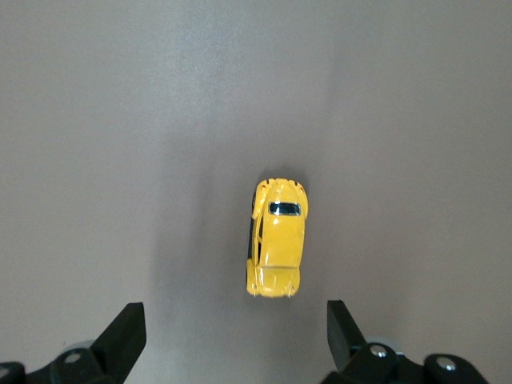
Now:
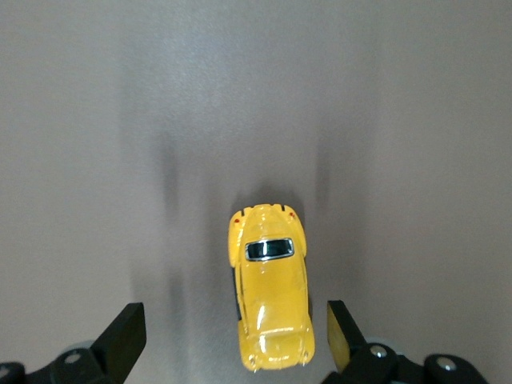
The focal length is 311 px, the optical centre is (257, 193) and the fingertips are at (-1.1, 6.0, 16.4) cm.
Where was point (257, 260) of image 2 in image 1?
[275, 213]
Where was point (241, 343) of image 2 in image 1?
[248, 274]
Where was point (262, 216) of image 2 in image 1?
[281, 186]
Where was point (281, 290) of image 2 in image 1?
[285, 238]
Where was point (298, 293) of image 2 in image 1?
[296, 243]
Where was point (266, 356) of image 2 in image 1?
[264, 287]
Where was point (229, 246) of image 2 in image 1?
[255, 203]
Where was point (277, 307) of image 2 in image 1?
[281, 249]
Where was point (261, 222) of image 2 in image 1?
[280, 189]
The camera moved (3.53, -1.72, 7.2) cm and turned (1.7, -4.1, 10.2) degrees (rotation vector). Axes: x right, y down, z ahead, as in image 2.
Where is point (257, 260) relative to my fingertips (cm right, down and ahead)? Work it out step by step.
In image 1: (275, 213)
Lens distortion: small
Without the rotation = (275, 213) rotated by (-1.7, 4.1, -10.2) degrees = (302, 217)
Disparity in x = 302 − 257 = 45 px
Pixels from centre = 302 − 257 = 45 px
Depth = (focal length × move right − pixels from centre × move ahead) ÷ disparity = (311 × 3.53 − 45 × 7.2) ÷ 45 = (1097.83 − 324) ÷ 45 = 773.83 ÷ 45 = 17.2 cm
Right of the camera = (x − centre x) × depth ÷ focal length = (257 − 257) × 17.2 ÷ 311 = 0.0 cm
Down from the camera = (y − centre y) × depth ÷ focal length = (260 − 193) × 17.2 ÷ 311 = 3.7 cm
Offset = (right, down, depth) − fingertips = (0.0, 3.7, 17.2) − (-1.1, 6.0, 16.4) = (1.1, -2.3, 0.8) cm
Is that point where the fingertips would close? no
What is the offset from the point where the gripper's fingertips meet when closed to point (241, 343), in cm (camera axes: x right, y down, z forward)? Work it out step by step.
In image 1: (248, 274)
Lens distortion: small
Without the rotation = (248, 274) rotated by (-1.7, 4.1, -10.2) degrees = (286, 282)
Disparity in y = 282 − 343 = -61 px
Pixels from centre = 282 − 193 = 89 px
Depth = (focal length × move down − pixels from centre × move ahead) ÷ disparity = (311 × (-1.72) − 89 × 7.2) ÷ (-61) = (-534.92 − 640.8) ÷ (-61) = -1175.72 ÷ (-61) = 19.3 cm
Right of the camera = (x − centre x) × depth ÷ focal length = (241 − 257) × 19.3 ÷ 311 = -1.0 cm
Down from the camera = (y − centre y) × depth ÷ focal length = (343 − 193) × 19.3 ÷ 311 = 9.3 cm
Offset = (right, down, depth) − fingertips = (-1.0, 9.3, 19.3) − (-1.1, 6.0, 16.4) = (0.1, 3.3, 2.9) cm
Is that point where the fingertips would close? no
